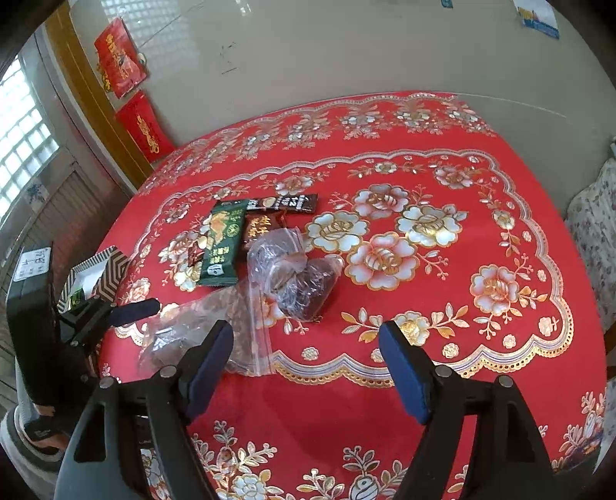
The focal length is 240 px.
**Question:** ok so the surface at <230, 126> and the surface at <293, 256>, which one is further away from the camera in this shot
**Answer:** the surface at <230, 126>

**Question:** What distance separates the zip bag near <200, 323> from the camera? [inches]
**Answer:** 6.8 in

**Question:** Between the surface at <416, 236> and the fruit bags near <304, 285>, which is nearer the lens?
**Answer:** the fruit bags near <304, 285>

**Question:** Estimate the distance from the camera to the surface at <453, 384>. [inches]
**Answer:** 2.4 in

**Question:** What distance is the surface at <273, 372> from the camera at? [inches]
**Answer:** 6.4 in

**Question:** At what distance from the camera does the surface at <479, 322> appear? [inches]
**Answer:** 5.3 in

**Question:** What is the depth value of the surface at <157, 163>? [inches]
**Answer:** 27.1 in

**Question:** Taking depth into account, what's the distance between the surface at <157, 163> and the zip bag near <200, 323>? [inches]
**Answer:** 31.3 in

